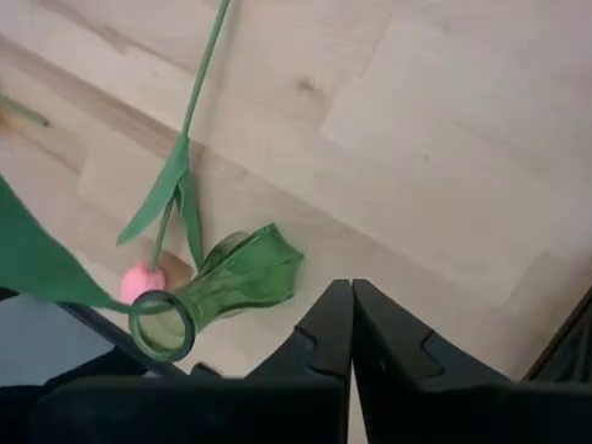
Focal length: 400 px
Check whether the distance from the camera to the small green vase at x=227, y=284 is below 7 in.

No

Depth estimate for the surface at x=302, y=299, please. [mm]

About 309 mm

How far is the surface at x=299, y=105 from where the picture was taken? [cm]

About 29 cm

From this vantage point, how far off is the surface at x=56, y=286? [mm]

About 122 mm

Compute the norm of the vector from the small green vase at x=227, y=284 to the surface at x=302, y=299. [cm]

About 8 cm

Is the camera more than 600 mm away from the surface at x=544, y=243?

No

